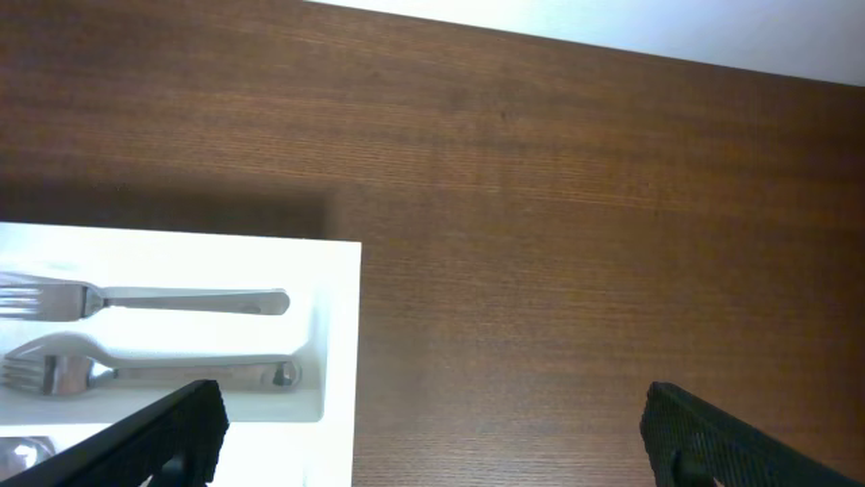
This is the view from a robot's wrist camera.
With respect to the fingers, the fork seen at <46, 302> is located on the left.
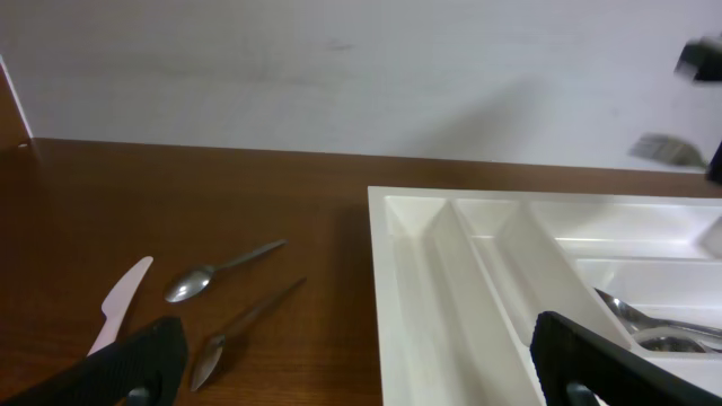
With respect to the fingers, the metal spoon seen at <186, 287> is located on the left.
